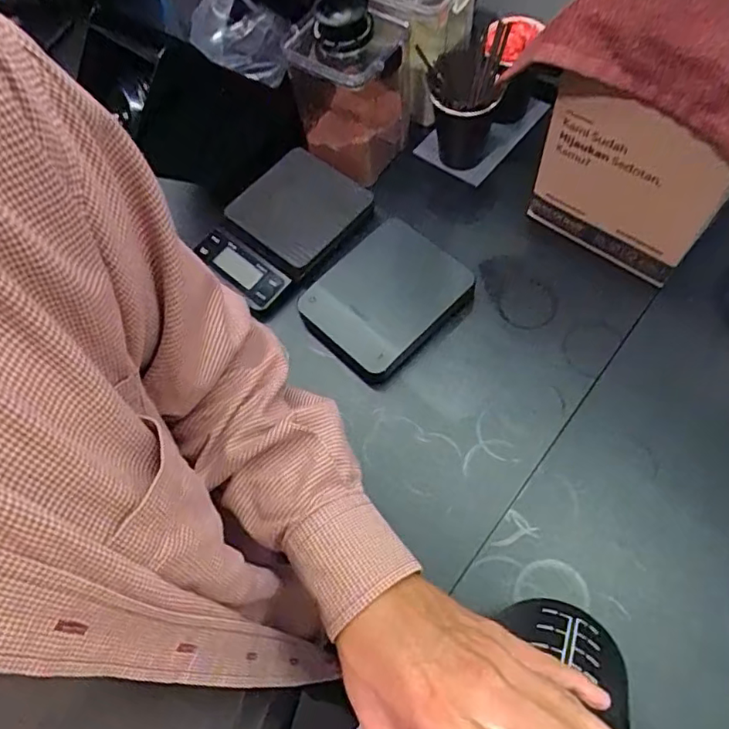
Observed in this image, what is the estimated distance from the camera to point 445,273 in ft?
2.01

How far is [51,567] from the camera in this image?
19.3cm

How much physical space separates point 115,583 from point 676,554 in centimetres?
46.6

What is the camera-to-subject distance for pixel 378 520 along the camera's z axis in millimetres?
351

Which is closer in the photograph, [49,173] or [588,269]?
[49,173]

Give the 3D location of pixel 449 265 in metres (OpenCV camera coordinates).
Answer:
(0.091, -0.107, 0.618)

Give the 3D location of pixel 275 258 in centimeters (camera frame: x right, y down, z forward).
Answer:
(-9.9, -11.8, 63.5)

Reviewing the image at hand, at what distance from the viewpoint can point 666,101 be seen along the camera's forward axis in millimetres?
449

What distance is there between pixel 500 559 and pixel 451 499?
0.07 meters

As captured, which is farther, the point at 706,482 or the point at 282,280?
the point at 282,280

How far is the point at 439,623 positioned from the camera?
1.002ft

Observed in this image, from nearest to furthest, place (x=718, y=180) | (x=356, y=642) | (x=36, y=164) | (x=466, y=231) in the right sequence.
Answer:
(x=36, y=164) → (x=356, y=642) → (x=718, y=180) → (x=466, y=231)

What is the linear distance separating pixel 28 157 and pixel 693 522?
1.808ft

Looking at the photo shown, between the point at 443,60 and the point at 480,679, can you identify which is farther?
the point at 443,60

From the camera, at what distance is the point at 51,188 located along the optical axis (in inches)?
7.69

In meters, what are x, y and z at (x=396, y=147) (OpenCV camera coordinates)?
(0.040, -0.274, 0.722)

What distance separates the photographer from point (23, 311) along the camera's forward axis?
7.47 inches

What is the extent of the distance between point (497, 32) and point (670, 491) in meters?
0.54

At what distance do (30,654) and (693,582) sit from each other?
50.0 cm

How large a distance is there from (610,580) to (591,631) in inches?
3.97

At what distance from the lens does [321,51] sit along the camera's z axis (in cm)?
56.2

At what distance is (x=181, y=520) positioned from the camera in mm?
254

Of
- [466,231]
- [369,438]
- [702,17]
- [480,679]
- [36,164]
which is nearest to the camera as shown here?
[36,164]
